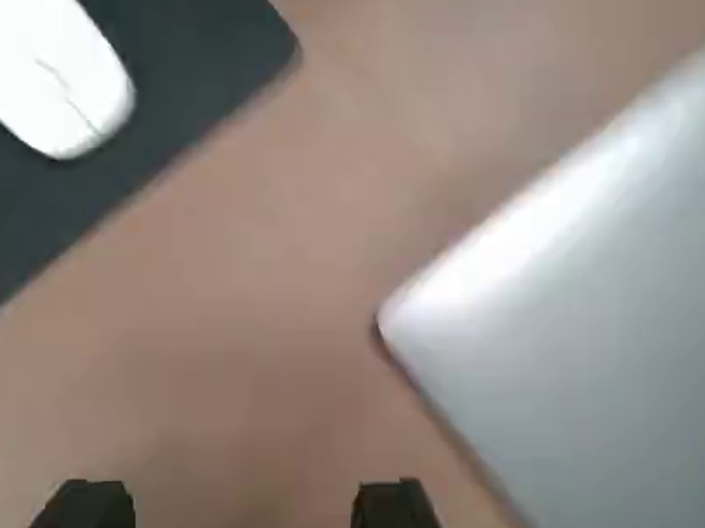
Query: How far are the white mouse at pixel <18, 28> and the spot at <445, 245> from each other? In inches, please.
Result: Just about 8.2 inches.
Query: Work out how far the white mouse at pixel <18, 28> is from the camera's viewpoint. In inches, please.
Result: I'd estimate 10.8 inches.
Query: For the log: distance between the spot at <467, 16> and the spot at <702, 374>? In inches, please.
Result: Somewhere around 7.5 inches.
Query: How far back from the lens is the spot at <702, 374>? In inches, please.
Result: I'd say 12.4 inches.
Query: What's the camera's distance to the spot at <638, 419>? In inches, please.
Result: That's 12.3 inches.
